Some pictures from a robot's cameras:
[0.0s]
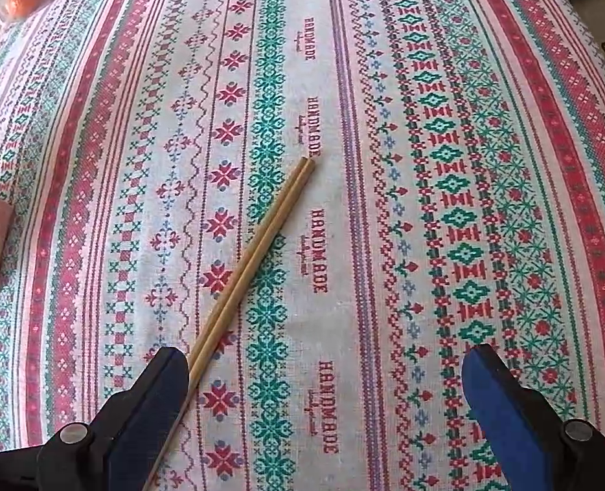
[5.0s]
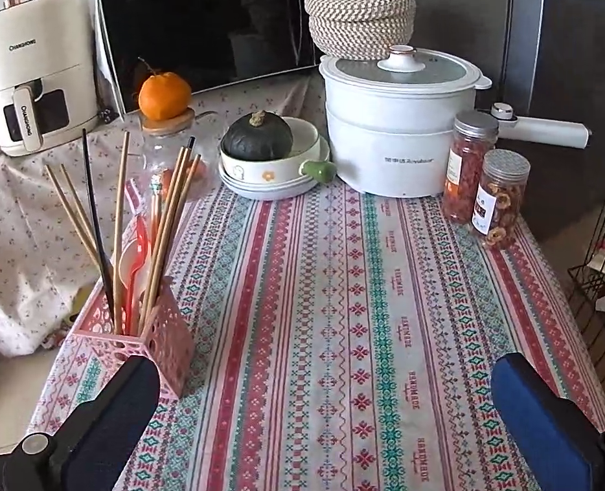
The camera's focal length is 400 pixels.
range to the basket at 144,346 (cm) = 29.5
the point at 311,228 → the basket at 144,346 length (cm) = 29.9
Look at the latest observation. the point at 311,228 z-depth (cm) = 53.8
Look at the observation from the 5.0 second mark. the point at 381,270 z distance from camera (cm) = 46.8
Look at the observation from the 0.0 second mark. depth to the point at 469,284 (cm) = 16.6
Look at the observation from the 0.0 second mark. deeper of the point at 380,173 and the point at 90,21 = point at 90,21
